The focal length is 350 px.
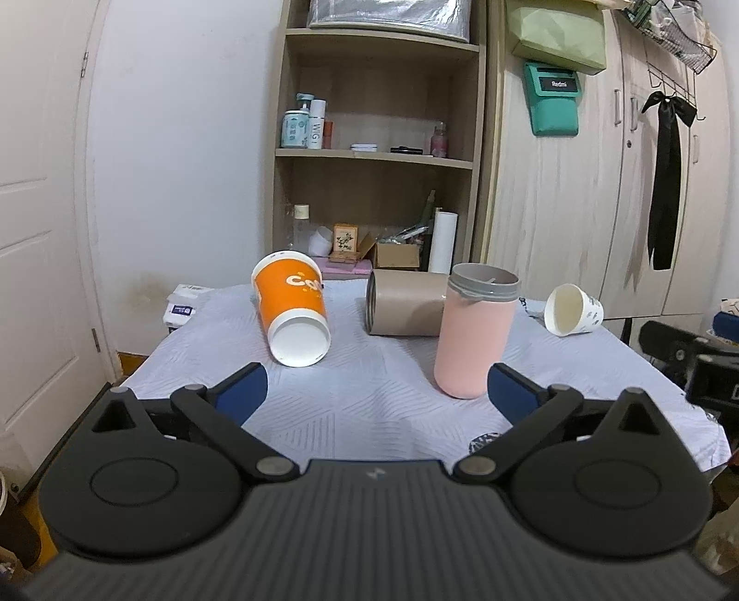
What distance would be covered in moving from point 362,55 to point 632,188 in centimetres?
83.0

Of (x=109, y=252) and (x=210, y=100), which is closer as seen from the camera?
(x=210, y=100)

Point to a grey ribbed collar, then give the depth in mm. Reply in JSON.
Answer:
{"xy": [483, 291], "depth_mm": 256}

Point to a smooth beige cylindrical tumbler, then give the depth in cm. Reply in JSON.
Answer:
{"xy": [404, 303], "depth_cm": 37.6}

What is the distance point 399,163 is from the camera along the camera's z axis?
3.319ft

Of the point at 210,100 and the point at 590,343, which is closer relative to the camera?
the point at 590,343

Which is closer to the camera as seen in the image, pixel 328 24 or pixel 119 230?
pixel 328 24

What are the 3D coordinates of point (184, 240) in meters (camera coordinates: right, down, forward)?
(-0.691, -0.158, 1.114)

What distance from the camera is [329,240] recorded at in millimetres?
1009

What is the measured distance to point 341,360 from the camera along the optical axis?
1.127 ft

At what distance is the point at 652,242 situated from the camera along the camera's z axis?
69.2 centimetres

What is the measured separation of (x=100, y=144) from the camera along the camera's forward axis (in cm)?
93.8

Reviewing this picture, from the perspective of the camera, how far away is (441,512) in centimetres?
4.7

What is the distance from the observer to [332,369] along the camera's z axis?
12.92 inches

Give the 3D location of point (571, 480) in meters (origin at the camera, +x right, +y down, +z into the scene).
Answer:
(0.037, 0.037, 0.049)

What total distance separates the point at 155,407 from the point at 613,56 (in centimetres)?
109.6

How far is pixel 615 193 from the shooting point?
72.6cm

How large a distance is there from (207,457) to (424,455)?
203 millimetres

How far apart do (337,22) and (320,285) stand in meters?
0.64
